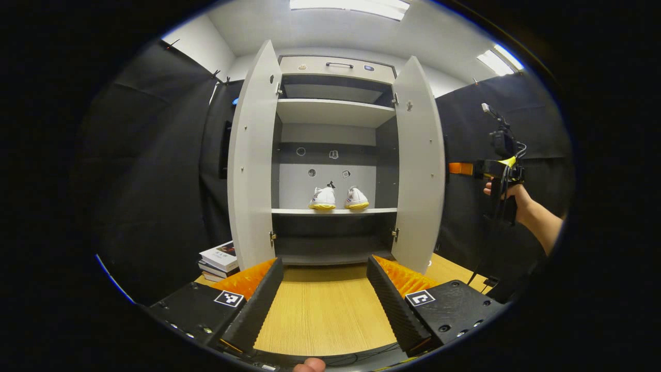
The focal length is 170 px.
| distance from camera to the spot at (363, 244) | 65.9cm |
| shallower of the spot at (441, 105) and the spot at (261, 196) | the spot at (261, 196) |
| d(the spot at (396, 119), the spot at (363, 244)) | 59.7cm |
| depth reading for the spot at (286, 217) | 75.3cm |
